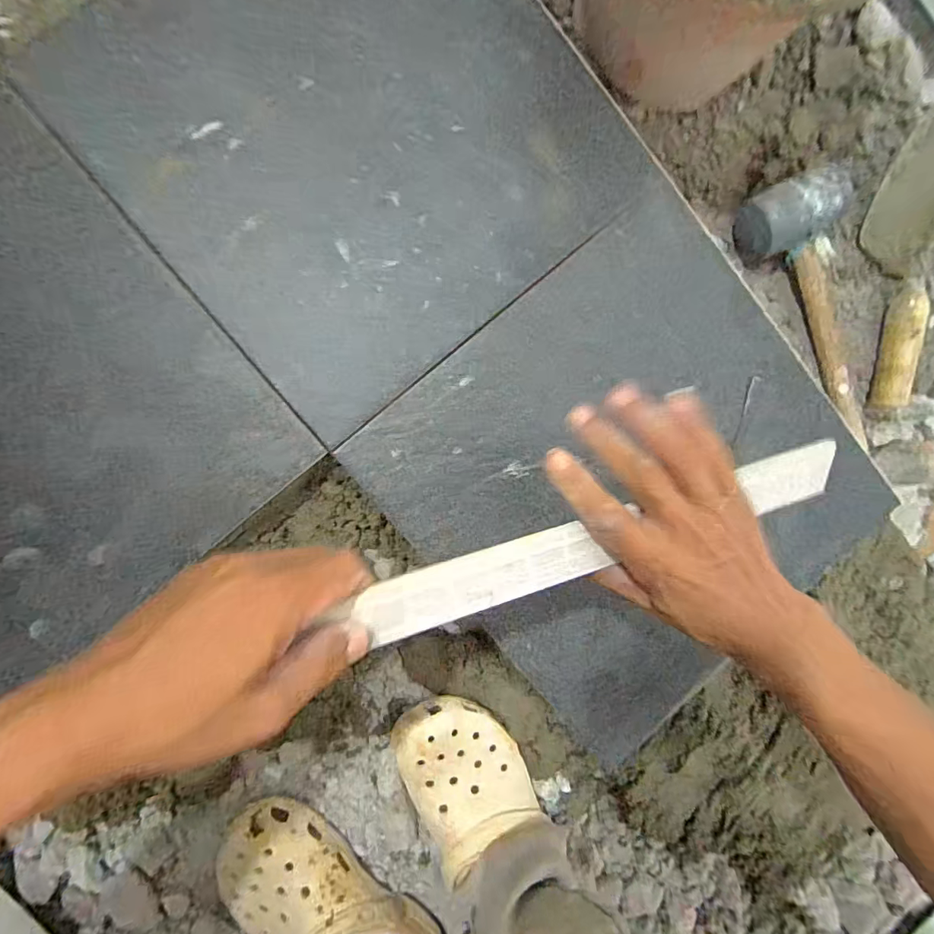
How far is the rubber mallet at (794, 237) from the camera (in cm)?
49.5
